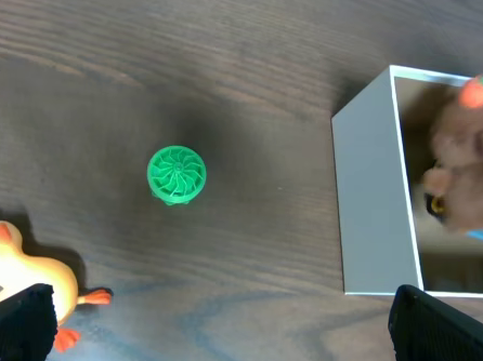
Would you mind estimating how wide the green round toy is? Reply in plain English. From the image, the width of the green round toy is estimated at 50 millimeters.
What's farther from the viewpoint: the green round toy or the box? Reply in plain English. Out of the green round toy and the box, the one further from the camera is the green round toy.
